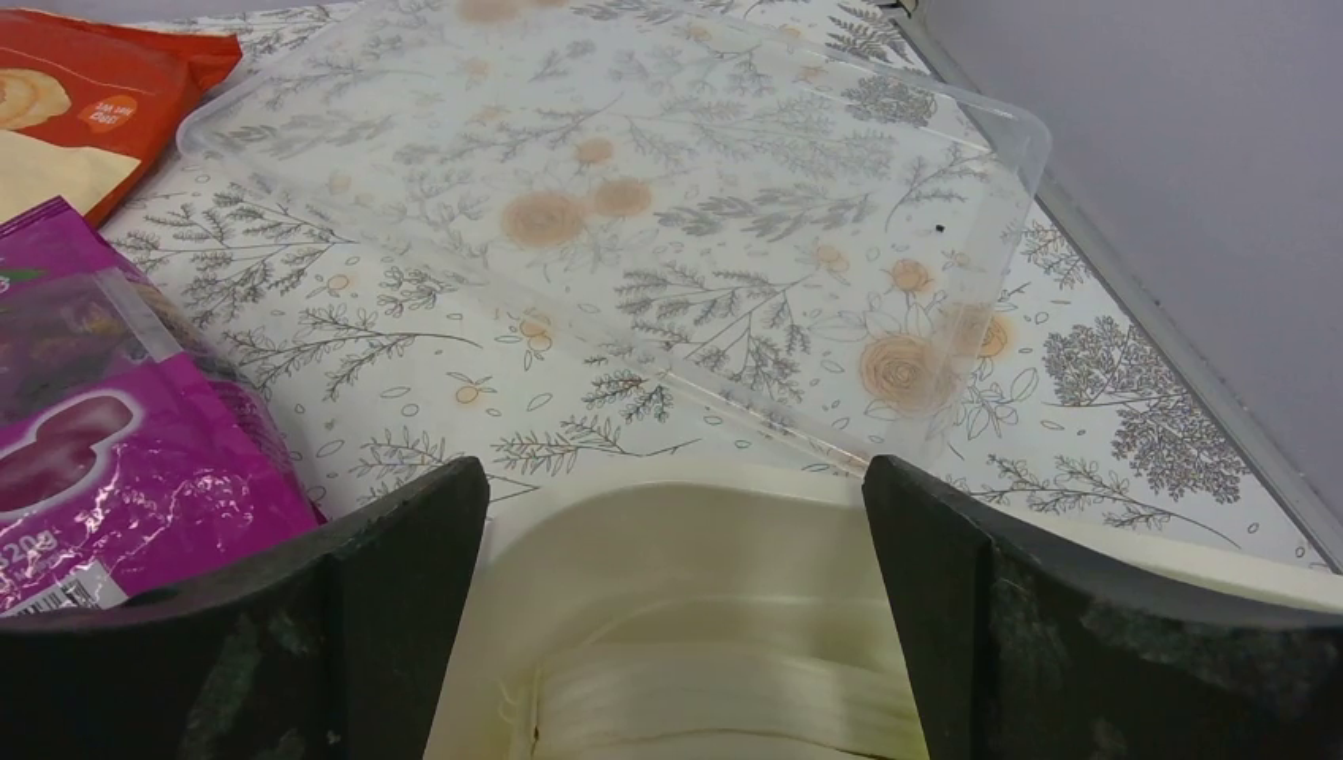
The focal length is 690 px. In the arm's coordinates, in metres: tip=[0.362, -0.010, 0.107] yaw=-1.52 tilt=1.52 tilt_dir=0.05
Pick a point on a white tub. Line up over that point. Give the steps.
White tub: at (672, 477)
Spot straight below the gripper: (674, 519)
Offset right in the image: about -0.001 m
Offset up in the image: about 0.007 m
Image right, in the arm's axes = (cos(yaw), sin(yaw)) = (cos(-1.52), sin(-1.52)) = (0.051, -0.999)
Image up, in the arm's axes = (-sin(yaw), cos(yaw)) = (0.999, 0.051)
Move = offset right * image right + offset up * image up = -0.001 * (0.051, -0.999) + 0.007 * (0.999, 0.051) = (0.007, 0.001) m
Goal = tip + move = (0.362, -0.010) + (0.007, 0.001) = (0.369, -0.009) m
Length of the move = sqrt(0.007^2 + 0.001^2) = 0.007 m
Lined up already (within 0.02 m)? 0.007 < 0.02, so yes
